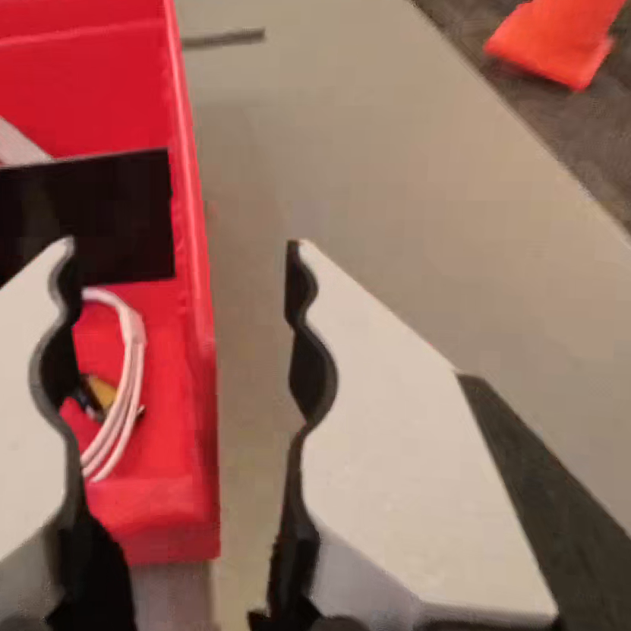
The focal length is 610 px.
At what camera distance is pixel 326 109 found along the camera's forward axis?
0.426m

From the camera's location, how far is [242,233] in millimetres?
328

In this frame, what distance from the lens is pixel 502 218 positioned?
0.343 m

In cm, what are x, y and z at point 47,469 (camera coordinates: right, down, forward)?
(-3.4, 1.9, 7.2)

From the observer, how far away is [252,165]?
37.7 centimetres

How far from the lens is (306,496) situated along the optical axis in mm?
75

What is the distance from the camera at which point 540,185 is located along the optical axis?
0.366 m

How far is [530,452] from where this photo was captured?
8.7 centimetres

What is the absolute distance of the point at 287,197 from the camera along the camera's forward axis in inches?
13.87

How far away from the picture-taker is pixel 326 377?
3.85 inches
